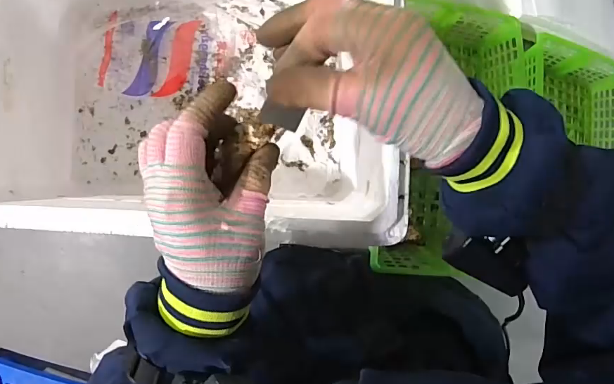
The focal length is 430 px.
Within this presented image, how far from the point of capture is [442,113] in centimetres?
22.0

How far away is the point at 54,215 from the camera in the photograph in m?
0.34

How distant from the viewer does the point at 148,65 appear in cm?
54.1

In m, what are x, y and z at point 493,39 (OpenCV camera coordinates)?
(0.290, -0.218, 0.575)

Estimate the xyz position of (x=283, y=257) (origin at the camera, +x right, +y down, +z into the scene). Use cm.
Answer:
(-3.0, 8.5, 55.8)

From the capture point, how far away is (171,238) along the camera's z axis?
240 millimetres

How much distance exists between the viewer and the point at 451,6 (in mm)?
501

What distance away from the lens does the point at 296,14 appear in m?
0.24

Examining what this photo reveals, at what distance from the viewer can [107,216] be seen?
0.36 m

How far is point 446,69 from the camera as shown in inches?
8.68

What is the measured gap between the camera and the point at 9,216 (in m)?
0.33
